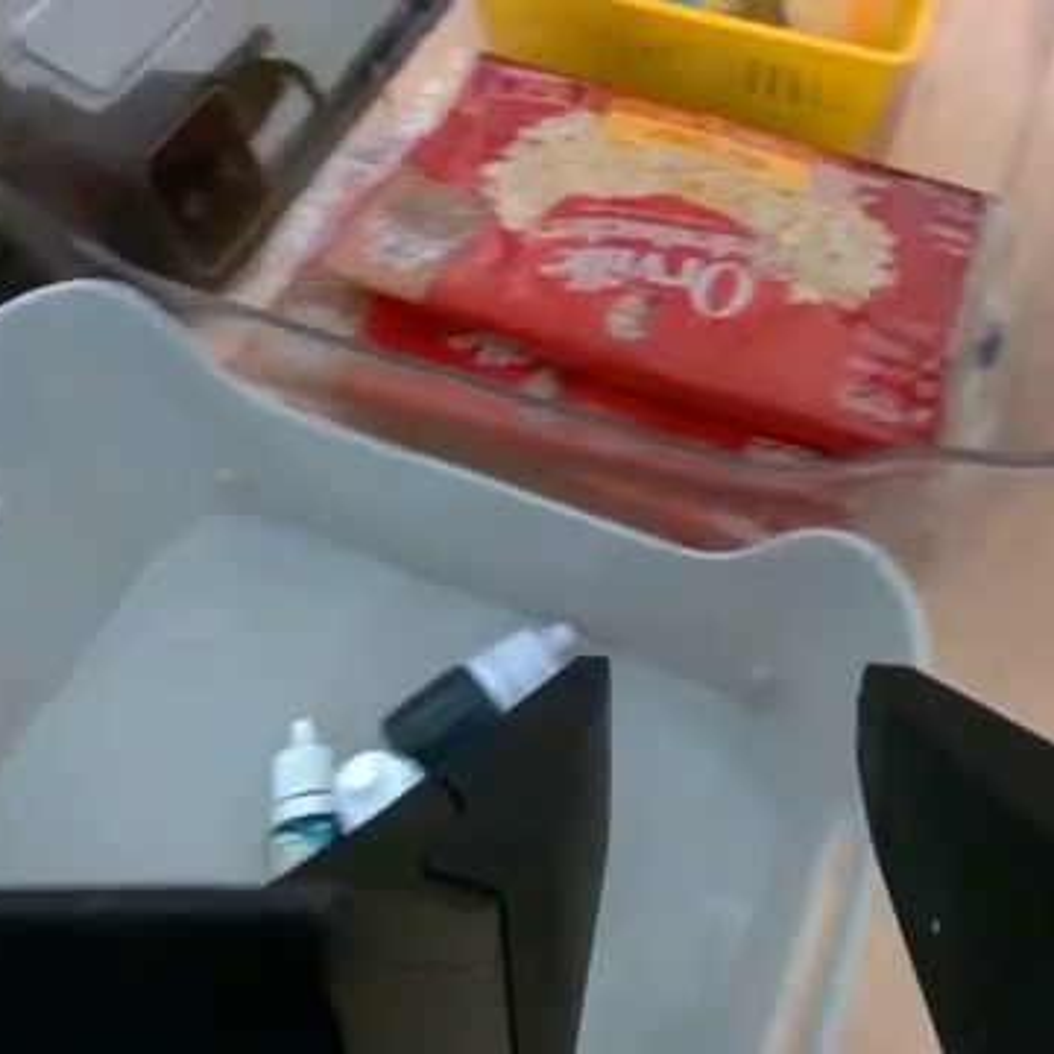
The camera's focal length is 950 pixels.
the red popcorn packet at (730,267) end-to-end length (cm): 15.9
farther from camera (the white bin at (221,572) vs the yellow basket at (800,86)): yellow basket
